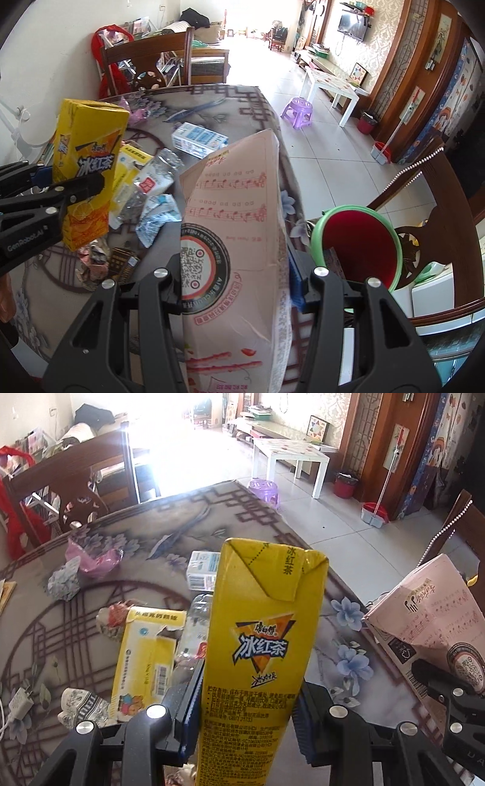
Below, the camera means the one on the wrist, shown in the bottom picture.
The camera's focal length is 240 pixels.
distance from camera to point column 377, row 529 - 1.868 meters
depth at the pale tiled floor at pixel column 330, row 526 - 1.819 meters
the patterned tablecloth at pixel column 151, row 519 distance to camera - 0.516 meters
